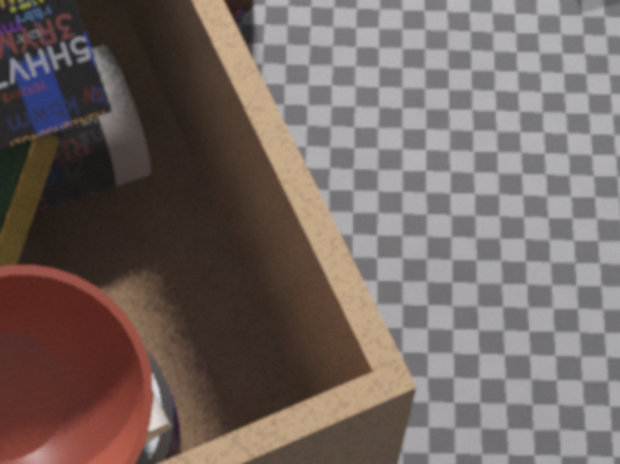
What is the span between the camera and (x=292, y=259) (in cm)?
39.6

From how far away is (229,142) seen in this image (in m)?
0.43

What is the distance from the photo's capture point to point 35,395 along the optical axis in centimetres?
41.7

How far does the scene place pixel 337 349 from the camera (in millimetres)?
379

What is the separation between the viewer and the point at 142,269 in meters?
0.53

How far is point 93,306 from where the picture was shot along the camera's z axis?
0.41 m

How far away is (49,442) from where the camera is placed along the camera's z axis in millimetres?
417

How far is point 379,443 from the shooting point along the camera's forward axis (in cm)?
37.3
